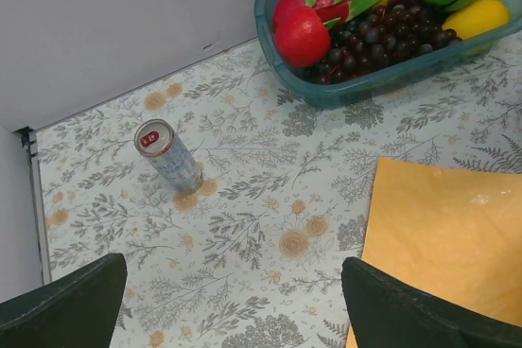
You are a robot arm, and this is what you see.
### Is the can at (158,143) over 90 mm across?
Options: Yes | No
No

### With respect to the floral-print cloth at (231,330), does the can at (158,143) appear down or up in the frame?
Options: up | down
up

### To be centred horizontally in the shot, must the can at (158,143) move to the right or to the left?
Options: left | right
right

